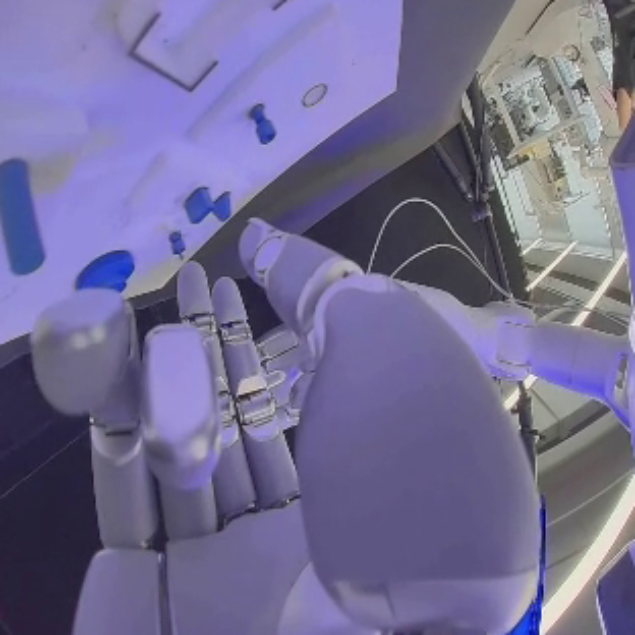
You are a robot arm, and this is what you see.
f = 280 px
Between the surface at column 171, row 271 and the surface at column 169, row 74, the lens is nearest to the surface at column 169, row 74.
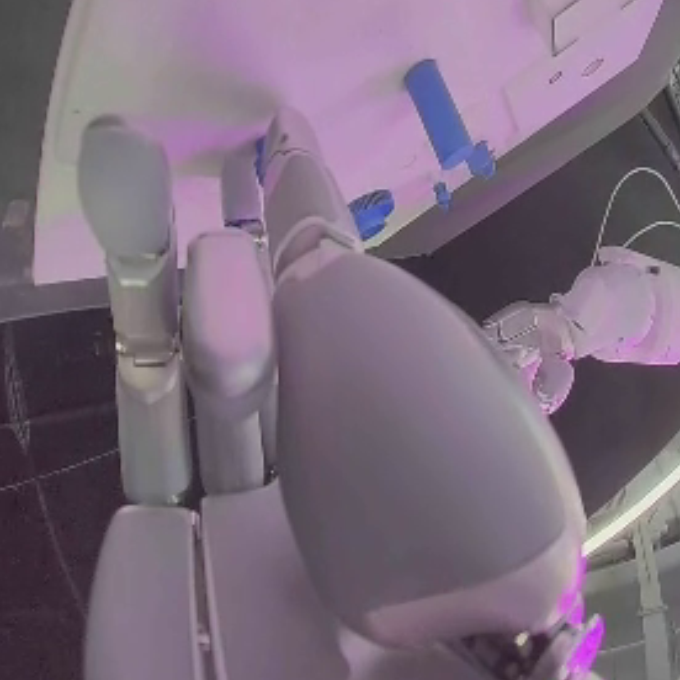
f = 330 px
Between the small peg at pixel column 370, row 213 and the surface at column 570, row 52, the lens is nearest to the surface at column 570, row 52.
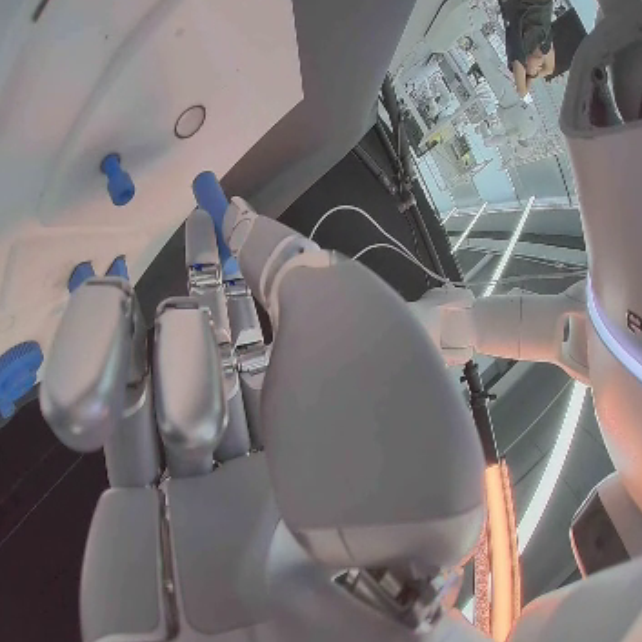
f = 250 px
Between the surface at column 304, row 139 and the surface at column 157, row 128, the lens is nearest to the surface at column 157, row 128.
